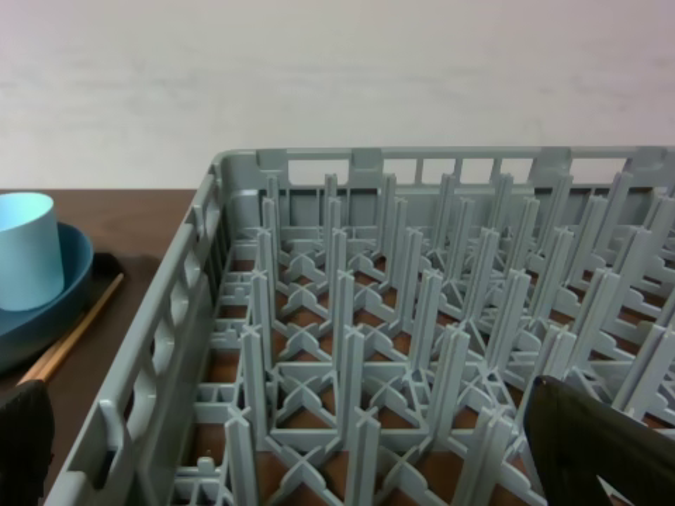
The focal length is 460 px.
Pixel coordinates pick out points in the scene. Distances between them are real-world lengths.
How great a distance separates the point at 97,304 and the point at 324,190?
0.764 feet

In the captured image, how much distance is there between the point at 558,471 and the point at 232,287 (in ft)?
1.14

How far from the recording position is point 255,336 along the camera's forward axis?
0.25 metres

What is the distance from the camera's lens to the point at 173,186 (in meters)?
0.60

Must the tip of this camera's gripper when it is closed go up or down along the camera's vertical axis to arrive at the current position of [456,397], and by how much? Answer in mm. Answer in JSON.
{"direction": "down", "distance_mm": 47}

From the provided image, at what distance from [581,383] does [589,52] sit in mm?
409

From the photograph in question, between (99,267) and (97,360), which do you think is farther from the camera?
(99,267)

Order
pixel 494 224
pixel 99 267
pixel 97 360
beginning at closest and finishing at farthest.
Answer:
pixel 97 360 < pixel 99 267 < pixel 494 224

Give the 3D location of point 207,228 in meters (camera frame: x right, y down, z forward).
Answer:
(-0.106, -0.020, 0.361)

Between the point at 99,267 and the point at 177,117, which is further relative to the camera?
the point at 177,117

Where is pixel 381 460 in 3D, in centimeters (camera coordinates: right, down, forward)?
(2.4, 11.7, 26.0)

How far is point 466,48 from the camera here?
53.5 cm

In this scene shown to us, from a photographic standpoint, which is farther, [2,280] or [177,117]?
[177,117]

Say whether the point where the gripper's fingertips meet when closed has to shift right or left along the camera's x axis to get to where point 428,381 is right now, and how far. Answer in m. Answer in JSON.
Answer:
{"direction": "right", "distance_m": 0.067}

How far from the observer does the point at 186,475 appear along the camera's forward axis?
25.0 centimetres

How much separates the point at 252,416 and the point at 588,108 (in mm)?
543

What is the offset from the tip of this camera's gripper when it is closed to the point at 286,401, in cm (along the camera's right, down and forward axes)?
(-2.4, 6.2, 20.0)

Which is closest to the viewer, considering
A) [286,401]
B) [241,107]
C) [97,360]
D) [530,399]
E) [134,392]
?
[530,399]

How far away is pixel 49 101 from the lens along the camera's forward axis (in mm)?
538

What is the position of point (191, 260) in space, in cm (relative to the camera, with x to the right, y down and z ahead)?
(-10.1, 0.5, 30.7)

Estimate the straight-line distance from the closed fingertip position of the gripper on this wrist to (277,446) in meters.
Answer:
0.19

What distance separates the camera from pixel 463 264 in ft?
1.34

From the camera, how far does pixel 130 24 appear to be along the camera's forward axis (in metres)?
0.50

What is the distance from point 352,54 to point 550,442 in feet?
1.70

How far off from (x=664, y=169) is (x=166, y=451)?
50.2cm

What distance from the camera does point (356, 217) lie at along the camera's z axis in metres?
0.47

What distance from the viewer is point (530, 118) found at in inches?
22.76
